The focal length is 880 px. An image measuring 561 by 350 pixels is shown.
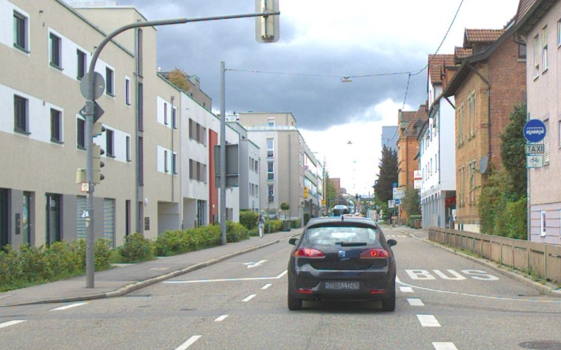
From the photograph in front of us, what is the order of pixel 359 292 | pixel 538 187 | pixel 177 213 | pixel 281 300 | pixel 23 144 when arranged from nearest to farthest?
1. pixel 359 292
2. pixel 281 300
3. pixel 538 187
4. pixel 23 144
5. pixel 177 213

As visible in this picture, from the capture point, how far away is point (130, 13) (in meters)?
49.3

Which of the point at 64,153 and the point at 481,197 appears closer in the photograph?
the point at 64,153

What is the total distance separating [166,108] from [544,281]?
4035cm

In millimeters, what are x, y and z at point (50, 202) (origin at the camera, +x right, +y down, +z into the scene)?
(-9006, 1058, 36081)

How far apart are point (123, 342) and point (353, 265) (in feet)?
11.9

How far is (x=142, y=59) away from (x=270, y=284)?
32.3 m

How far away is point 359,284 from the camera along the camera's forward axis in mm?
13093

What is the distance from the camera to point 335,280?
42.6 feet

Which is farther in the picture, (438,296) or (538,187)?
(538,187)

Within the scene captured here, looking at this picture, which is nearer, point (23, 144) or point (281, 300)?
point (281, 300)

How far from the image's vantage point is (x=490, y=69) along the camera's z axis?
140 ft

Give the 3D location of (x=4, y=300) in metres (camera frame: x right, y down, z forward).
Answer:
(-5.25, 2.30, 17.53)

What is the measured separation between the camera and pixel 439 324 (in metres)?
12.3

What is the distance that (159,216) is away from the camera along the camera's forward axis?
60731mm

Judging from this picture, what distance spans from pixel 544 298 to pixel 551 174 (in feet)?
35.7

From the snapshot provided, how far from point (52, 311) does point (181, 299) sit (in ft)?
8.67

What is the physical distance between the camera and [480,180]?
42.6m

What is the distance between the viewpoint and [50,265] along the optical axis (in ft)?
70.7

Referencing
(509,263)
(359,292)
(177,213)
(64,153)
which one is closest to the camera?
(359,292)

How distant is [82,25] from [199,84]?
1405 inches

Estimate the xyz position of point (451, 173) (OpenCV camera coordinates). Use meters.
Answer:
(12.43, -0.11, 63.49)

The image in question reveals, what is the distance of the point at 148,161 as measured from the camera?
51.5 meters
